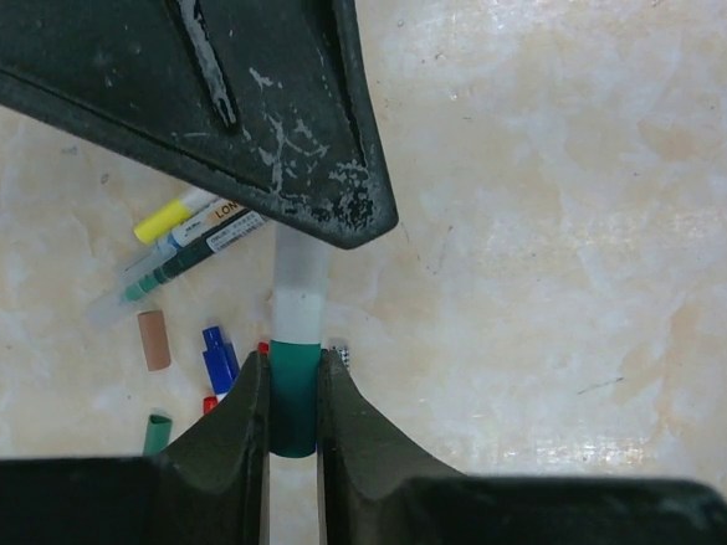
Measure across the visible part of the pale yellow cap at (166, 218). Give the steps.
Physical size ≈ 2.9 cm
Endpoints: (137, 238), (184, 207)
Apparent size = √((184 − 137)² + (238 − 207)²) = 56 px
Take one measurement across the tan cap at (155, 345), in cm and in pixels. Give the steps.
Physical size ≈ 3.0 cm
Endpoints: (149, 312), (160, 369)
Apparent size = √((160 − 149)² + (369 − 312)²) = 58 px
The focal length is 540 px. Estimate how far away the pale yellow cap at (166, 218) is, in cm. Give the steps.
Depth = focal length × physical size / apparent size = 540 × 2.9 / 56 = 28.0 cm
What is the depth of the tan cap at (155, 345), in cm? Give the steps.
Depth = focal length × physical size / apparent size = 540 × 3.0 / 58 = 27.9 cm
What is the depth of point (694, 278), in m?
0.223
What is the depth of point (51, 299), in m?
0.299
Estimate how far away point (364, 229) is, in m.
0.099
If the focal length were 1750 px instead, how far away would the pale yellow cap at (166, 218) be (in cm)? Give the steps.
Depth = focal length × physical size / apparent size = 1750 × 2.9 / 56 = 90.6 cm
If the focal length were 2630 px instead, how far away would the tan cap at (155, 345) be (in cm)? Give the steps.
Depth = focal length × physical size / apparent size = 2630 × 3.0 / 58 = 136.0 cm
